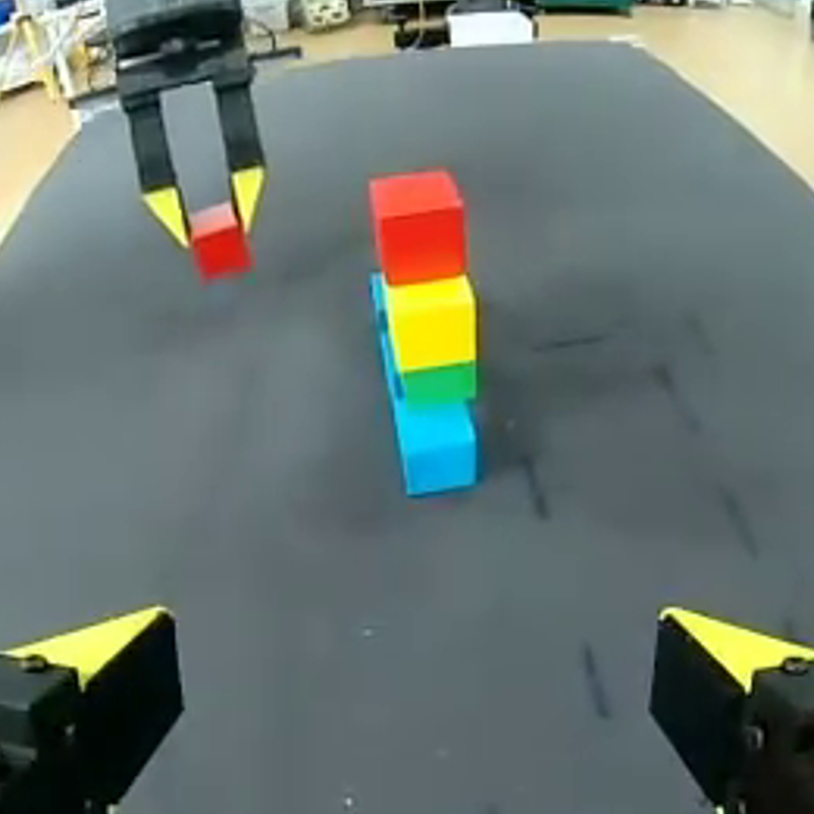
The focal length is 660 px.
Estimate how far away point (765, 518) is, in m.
0.261
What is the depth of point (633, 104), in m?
0.569
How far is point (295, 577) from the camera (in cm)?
25.8
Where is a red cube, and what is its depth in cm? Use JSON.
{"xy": [414, 208], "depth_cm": 22.1}
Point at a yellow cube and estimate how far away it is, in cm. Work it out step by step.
Location: (430, 314)
Opposite edges: (427, 283), (440, 367)
Apparent size = √((440 - 427)² + (367 - 283)²) = 85 px
True size ≈ 3.2 cm
Depth = focal length × true size / apparent size = 660 × 3.2 / 85 = 24.8 cm
